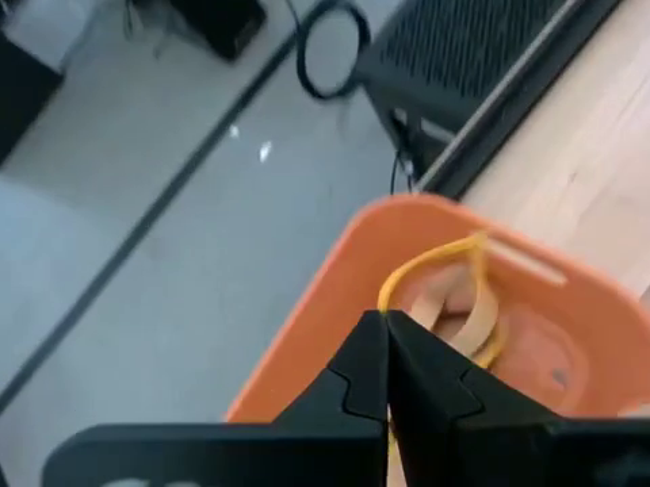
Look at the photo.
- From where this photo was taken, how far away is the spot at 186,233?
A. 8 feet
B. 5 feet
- B
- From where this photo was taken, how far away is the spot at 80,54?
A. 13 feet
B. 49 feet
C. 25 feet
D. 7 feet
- D
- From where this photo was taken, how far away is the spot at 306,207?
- 4 feet
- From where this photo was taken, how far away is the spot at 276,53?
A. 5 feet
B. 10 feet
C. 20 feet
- A
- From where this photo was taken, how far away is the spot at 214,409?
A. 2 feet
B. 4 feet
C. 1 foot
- B
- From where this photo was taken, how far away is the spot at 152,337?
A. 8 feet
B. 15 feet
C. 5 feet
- C
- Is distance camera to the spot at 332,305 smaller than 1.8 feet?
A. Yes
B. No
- A
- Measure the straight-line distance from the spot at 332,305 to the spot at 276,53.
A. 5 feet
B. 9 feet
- A
